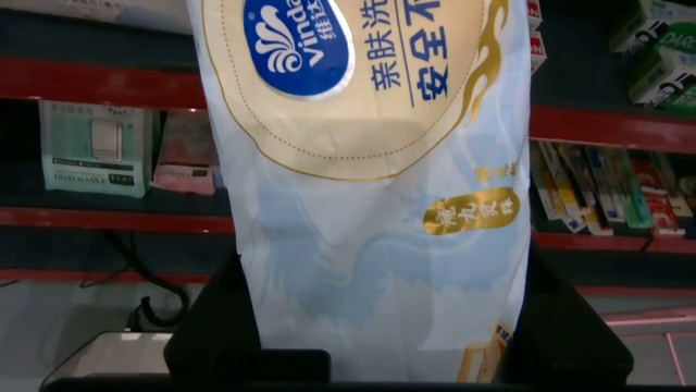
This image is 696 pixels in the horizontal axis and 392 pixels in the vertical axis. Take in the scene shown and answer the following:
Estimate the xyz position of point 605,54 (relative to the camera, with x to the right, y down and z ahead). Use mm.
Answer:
(309, -169, 416)

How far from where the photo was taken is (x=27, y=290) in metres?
1.02

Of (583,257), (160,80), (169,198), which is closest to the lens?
(160,80)

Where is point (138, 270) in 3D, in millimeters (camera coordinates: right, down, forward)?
(-581, 206, 1007)

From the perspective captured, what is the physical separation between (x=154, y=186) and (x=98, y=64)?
16.83 inches

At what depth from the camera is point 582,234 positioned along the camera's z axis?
79.2 centimetres

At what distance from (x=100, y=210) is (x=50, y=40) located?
439 mm

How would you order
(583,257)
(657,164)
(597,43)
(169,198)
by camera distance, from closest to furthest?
(597,43) → (169,198) → (657,164) → (583,257)

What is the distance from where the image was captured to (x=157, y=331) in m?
1.01

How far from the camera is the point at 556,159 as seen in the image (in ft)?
2.71

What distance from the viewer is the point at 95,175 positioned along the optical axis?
672mm

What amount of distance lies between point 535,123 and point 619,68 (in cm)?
13.6

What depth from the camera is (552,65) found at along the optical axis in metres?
0.40

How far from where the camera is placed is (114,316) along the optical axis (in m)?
1.03

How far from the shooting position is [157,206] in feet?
2.30

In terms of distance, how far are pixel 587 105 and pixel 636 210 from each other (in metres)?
0.61

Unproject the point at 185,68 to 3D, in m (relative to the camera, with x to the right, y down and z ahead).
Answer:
(-0.147, -0.120, 0.329)

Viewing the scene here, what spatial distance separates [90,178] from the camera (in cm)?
67.3

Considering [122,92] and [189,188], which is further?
[189,188]

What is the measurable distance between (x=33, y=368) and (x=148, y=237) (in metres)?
0.45

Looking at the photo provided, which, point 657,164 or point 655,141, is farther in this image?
point 657,164

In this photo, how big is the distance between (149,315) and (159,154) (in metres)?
0.55

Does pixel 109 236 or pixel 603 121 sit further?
pixel 109 236
